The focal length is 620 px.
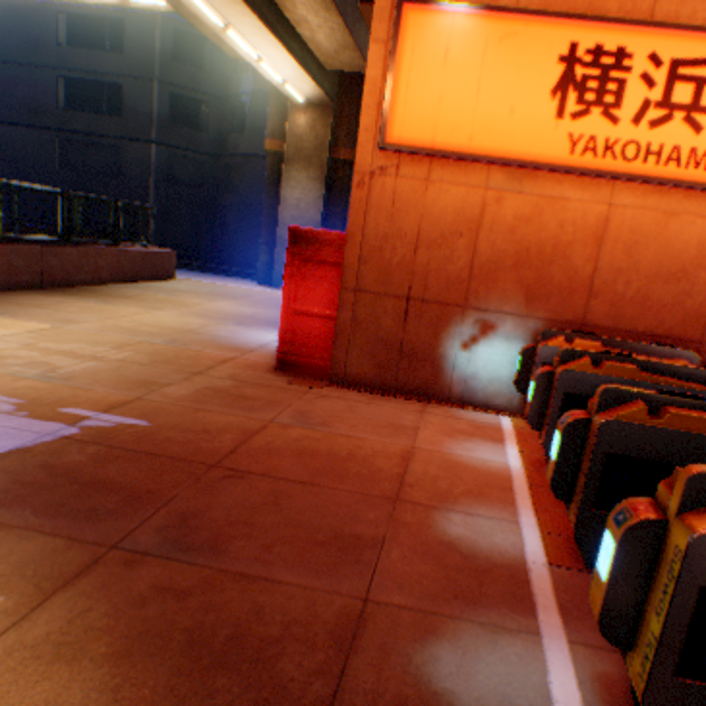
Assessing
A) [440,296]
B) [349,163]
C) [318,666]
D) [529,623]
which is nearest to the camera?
[318,666]

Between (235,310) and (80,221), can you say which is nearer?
(235,310)

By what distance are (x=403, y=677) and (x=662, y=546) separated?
1300 mm

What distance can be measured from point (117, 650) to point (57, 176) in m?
37.7

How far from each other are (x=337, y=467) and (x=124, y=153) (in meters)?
33.7

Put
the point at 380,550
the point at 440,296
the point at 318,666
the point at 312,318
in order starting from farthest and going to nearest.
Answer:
the point at 312,318
the point at 440,296
the point at 380,550
the point at 318,666

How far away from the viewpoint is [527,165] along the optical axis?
772 cm

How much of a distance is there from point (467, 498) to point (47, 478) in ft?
10.6

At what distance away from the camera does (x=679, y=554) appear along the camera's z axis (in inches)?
89.0

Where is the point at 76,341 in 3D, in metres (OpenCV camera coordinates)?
(-4.02, -0.11, 9.27)

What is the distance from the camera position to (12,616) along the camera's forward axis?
2866mm

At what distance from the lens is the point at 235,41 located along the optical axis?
52.4 ft

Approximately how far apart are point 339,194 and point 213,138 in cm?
1701

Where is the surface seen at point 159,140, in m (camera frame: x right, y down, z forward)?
(-10.13, -10.96, 34.54)

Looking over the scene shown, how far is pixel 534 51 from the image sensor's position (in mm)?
7549

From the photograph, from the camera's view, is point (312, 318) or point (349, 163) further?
point (349, 163)

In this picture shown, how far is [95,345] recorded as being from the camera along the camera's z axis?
918cm

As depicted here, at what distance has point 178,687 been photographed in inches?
99.0

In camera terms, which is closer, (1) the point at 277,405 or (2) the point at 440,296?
(1) the point at 277,405

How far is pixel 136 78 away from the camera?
1342 inches

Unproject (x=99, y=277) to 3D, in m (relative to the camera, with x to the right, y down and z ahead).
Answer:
(-6.47, -1.82, 16.44)

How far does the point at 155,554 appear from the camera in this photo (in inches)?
141

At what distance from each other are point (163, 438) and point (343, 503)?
193 centimetres
